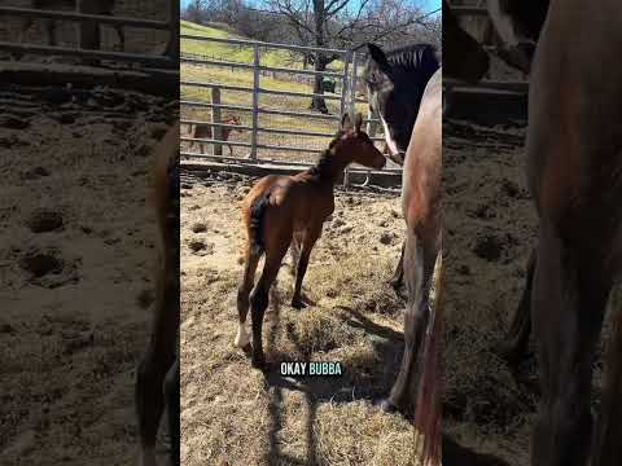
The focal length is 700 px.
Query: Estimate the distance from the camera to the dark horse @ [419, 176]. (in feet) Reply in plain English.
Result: About 10.1 feet.
